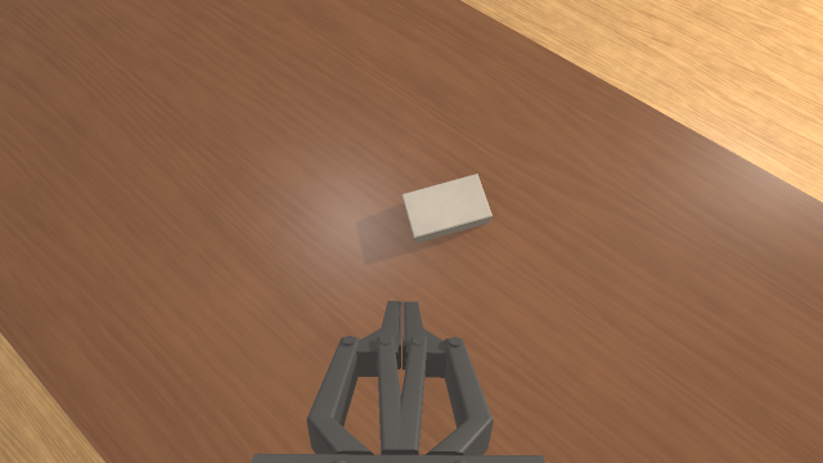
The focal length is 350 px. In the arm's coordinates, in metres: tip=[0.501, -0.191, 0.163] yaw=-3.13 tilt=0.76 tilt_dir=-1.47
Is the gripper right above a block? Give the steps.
Block: pixel (446, 208)
Where the gripper would land if it went straight down: (414, 319)
Error right in the image ≈ 0.026 m
Error up in the image ≈ 0.087 m
Image right, in the arm's axes = (cos(yaw), sin(yaw)) = (cos(-3.13), sin(-3.13)) = (-1.000, -0.012)
Image up, in the arm's axes = (-sin(yaw), cos(yaw)) = (0.012, -1.000)
Move = error right × image right + error up × image up = 0.026 × (-1.000, -0.012) + 0.087 × (0.012, -1.000) = (-0.025, -0.087) m
Goal = tip + move = (0.501, -0.191) + (-0.025, -0.087) = (0.476, -0.278) m
Length of the move = √((-0.025)² + (-0.087)²) = 0.091 m
Lined up (within 0.02 m)? 0.091 ≥ 0.02, so no
